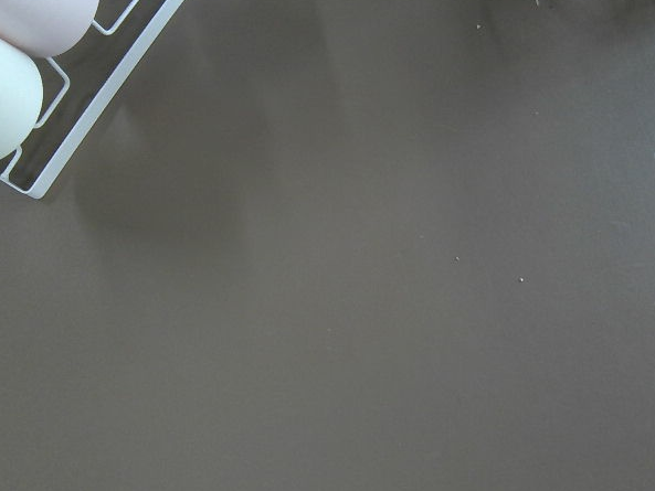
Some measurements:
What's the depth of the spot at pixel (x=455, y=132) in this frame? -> 0.35m
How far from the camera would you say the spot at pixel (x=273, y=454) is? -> 0.32m
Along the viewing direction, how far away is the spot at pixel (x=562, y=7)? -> 0.37m
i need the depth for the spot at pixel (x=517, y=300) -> 0.33m
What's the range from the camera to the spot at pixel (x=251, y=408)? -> 0.33m
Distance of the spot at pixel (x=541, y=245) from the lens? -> 0.33m
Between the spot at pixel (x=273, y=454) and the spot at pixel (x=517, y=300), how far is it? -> 0.18m
